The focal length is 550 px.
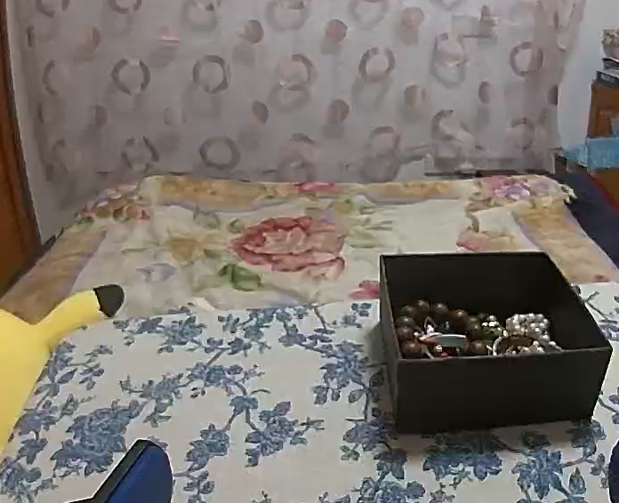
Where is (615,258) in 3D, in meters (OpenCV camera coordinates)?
(0.682, 0.007, 1.090)

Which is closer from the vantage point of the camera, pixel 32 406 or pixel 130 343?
pixel 32 406

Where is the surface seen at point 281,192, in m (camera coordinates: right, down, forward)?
(-0.078, -0.162, 1.502)

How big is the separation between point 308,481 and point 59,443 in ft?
0.550

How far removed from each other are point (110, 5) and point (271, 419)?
2.050m

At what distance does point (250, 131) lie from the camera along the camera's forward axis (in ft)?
7.076

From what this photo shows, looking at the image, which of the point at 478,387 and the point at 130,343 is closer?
the point at 478,387

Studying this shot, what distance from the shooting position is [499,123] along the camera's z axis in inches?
85.39

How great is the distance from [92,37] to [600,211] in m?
1.910

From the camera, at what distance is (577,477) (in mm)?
261

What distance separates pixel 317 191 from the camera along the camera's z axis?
4.892 ft

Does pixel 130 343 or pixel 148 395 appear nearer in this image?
pixel 148 395

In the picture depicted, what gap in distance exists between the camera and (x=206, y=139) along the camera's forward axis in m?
2.158

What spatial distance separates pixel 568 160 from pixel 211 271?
1514 millimetres

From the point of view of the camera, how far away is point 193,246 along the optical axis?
1214 millimetres

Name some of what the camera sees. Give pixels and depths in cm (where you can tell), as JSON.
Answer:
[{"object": "pearl strand", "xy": [531, 329]}, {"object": "brown bead bracelet", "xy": [433, 324]}, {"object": "floral cover", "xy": [304, 227], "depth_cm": 130.4}, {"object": "black open box", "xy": [495, 373], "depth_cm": 28.4}]

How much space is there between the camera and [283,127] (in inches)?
85.02

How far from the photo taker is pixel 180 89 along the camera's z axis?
81.26 inches
